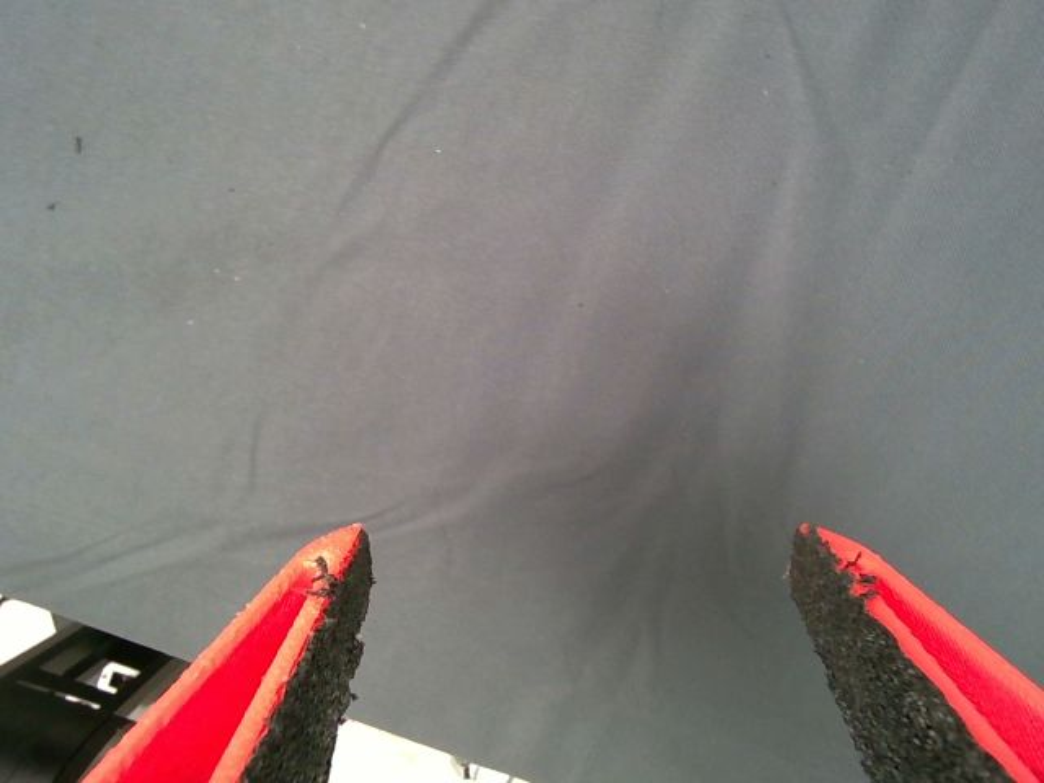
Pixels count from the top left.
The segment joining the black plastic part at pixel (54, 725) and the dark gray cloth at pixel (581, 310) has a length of 556 millimeters.
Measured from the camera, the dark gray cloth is 214 millimeters away.
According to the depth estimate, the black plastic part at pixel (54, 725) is 490 millimeters from the camera.
